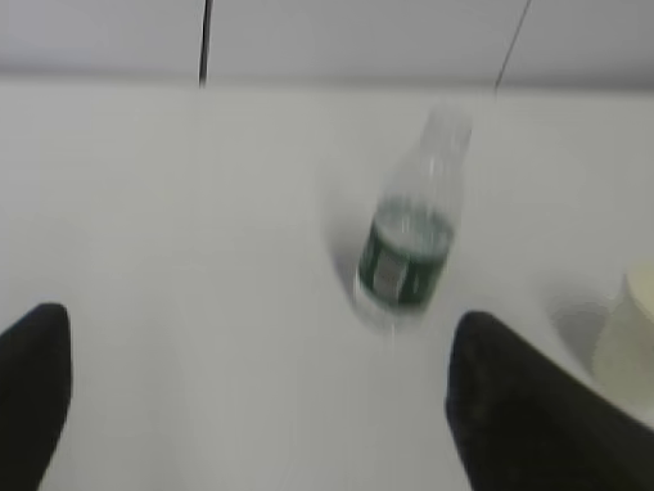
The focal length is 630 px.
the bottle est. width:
5.6 cm
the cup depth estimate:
40.4 cm
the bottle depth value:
42.3 cm
